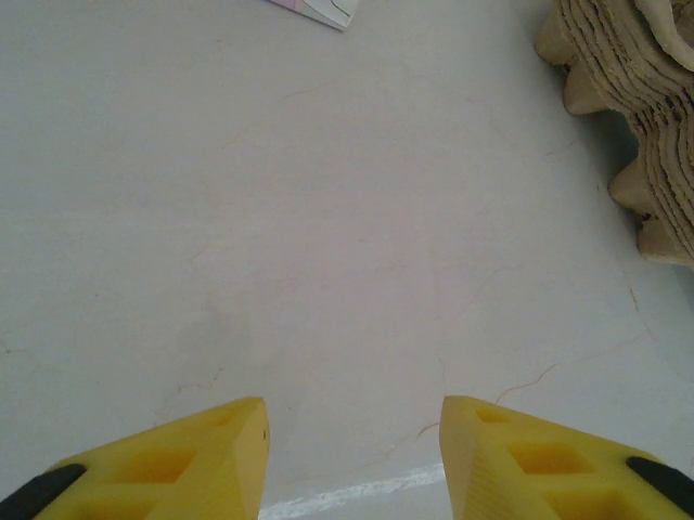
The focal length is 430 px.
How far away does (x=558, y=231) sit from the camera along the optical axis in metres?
0.266

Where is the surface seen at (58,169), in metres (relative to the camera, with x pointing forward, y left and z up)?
(0.190, 0.131, 0.041)

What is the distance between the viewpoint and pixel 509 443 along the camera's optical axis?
0.069m

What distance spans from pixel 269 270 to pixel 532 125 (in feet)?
0.638

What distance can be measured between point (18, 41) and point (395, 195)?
194 mm

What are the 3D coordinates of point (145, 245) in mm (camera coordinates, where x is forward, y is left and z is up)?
(196, 93, 6)

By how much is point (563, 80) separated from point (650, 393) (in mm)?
213

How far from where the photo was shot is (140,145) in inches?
7.97

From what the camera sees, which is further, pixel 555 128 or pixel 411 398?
pixel 555 128

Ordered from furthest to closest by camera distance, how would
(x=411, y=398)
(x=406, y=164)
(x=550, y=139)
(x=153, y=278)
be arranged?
(x=550, y=139) > (x=406, y=164) > (x=411, y=398) > (x=153, y=278)

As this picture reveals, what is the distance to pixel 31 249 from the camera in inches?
7.16

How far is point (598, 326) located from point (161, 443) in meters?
0.268

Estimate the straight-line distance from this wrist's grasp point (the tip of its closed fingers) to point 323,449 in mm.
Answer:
124

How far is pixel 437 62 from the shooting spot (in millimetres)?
261

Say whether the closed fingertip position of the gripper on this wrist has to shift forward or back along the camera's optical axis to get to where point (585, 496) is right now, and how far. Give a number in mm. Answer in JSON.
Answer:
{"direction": "back", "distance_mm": 36}

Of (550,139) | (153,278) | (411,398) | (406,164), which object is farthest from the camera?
(550,139)

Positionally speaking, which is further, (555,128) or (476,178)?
(555,128)

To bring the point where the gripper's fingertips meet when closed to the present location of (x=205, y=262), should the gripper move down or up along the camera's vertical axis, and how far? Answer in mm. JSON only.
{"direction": "up", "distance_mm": 33}

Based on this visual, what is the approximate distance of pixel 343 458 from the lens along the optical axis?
0.672 feet

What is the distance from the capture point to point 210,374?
0.637 feet

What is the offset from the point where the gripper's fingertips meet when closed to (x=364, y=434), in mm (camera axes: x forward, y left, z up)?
(116, -7, -52)

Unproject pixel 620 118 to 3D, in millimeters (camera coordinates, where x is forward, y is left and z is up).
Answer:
(300, -194, 100)

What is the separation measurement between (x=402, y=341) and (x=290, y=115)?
0.134 meters

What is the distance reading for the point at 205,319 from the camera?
0.198m

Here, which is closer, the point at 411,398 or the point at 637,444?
the point at 411,398

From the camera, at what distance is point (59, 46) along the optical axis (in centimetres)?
19.9
